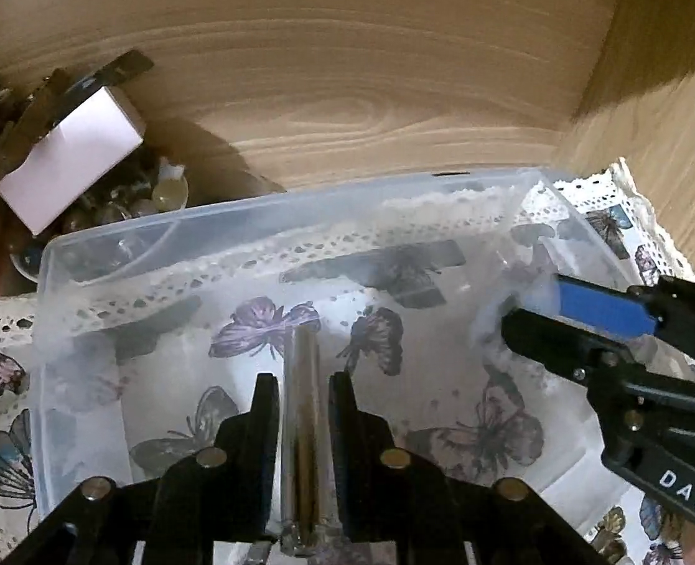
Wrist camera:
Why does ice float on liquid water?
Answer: Ice floats because it is less dense than liquid water.
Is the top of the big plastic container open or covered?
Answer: Open
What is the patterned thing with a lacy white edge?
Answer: It is a cloth printed with butterflies.
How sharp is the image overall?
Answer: Slightly soft and grainy
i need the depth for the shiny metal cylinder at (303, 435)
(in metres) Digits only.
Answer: 0.104
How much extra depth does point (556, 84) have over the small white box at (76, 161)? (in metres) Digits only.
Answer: 0.182
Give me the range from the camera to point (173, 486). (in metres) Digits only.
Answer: 0.064
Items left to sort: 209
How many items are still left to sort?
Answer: 209 items
